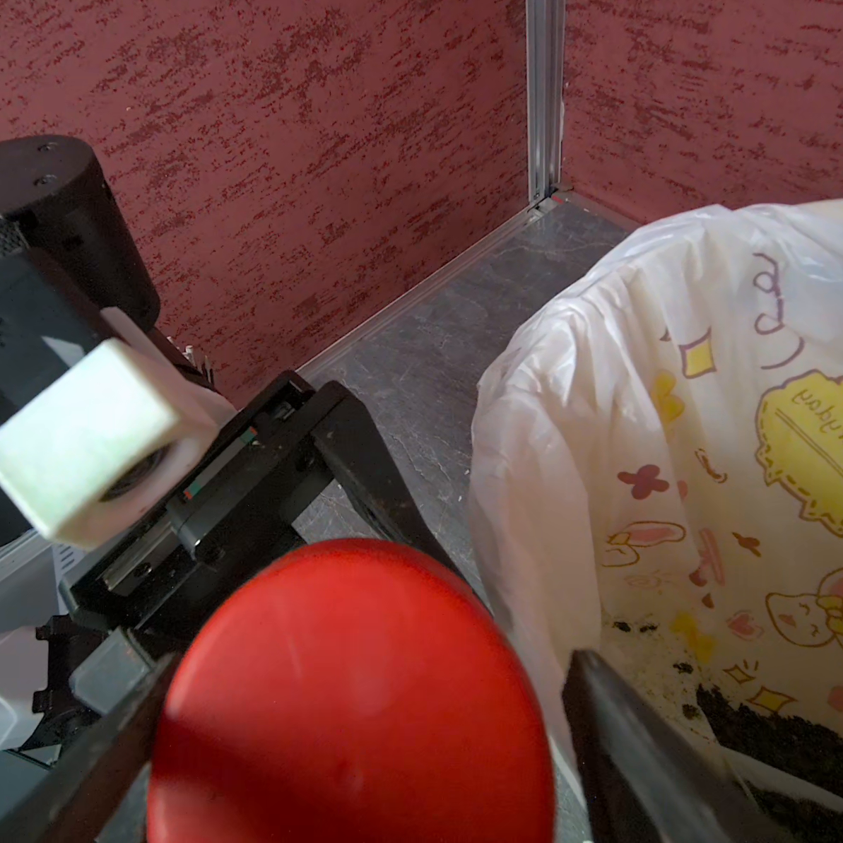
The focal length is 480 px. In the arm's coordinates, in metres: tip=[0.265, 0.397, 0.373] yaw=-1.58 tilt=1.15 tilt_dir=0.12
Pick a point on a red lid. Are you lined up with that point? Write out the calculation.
Red lid: at (350, 726)
Going straight down, the gripper lands at: (376, 686)
Error right in the picture ≈ 0.003 m
Error up in the picture ≈ -0.009 m
Picture right, in the arm's axes = (cos(yaw), sin(yaw)) = (cos(-1.58), sin(-1.58)) = (-0.009, -1.000)
Picture up, in the arm's axes = (-sin(yaw), cos(yaw)) = (1.000, -0.009)
Move = error right * picture right + error up * picture up = 0.003 * (-0.009, -1.000) + (-0.009) * (1.000, -0.009) = (-0.009, -0.003) m
New position = tip + move = (0.265, 0.397) + (-0.009, -0.003) = (0.256, 0.394) m
Distance to move = sqrt((-0.009)^2 + (-0.003)^2) = 0.009 m
Lined up (within 0.02 m)? 0.009 < 0.02, so yes
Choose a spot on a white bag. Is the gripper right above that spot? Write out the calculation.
White bag: at (765, 428)
Going straight down, the gripper lands at: (376, 686)
Error right in the picture ≈ 0.167 m
Error up in the picture ≈ 0.129 m
Picture right, in the arm's axes = (cos(yaw), sin(yaw)) = (cos(-1.58), sin(-1.58)) = (-0.009, -1.000)
Picture up, in the arm's axes = (-sin(yaw), cos(yaw)) = (1.000, -0.009)
Move = error right * picture right + error up * picture up = 0.167 * (-0.009, -1.000) + 0.129 * (1.000, -0.009) = (0.127, -0.168) m
New position = tip + move = (0.265, 0.397) + (0.127, -0.168) = (0.392, 0.229) m
Distance to move = sqrt(0.127^2 + (-0.168)^2) = 0.211 m
Lined up (within 0.02 m)? 0.211 >= 0.02, so no
